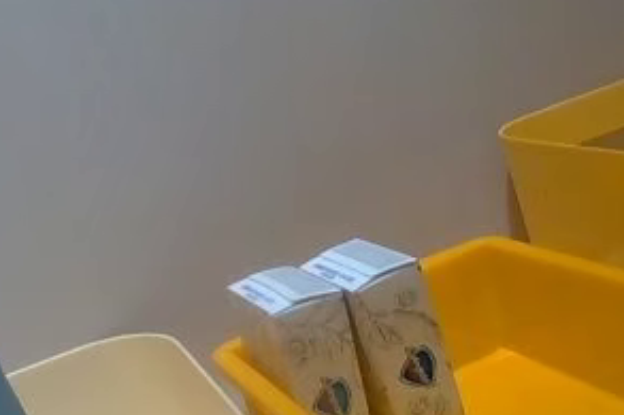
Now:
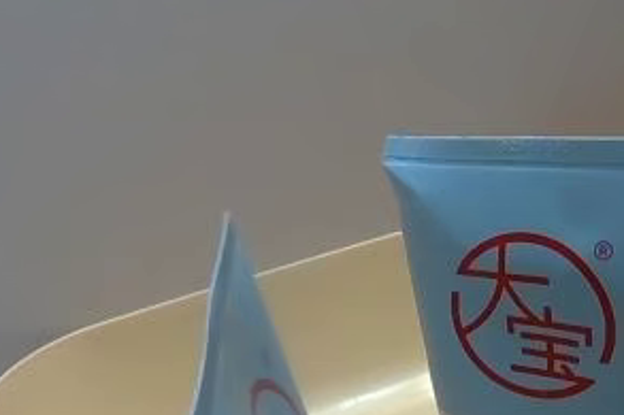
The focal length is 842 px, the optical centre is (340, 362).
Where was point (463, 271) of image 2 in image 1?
out of view
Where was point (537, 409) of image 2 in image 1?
out of view
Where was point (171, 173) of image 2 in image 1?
out of view
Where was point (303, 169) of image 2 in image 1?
out of view
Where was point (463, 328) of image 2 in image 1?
out of view
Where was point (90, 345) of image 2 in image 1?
out of view
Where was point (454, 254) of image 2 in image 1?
out of view
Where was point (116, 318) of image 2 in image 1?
out of view
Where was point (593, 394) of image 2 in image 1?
out of view
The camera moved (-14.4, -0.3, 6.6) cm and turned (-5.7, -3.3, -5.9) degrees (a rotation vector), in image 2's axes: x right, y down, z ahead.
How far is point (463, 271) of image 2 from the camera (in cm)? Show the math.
In image 1: out of view, so can't triangulate
Depth ≈ 18.3 cm
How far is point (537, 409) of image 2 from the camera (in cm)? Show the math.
In image 1: out of view, so can't triangulate
Depth ≈ 18.6 cm
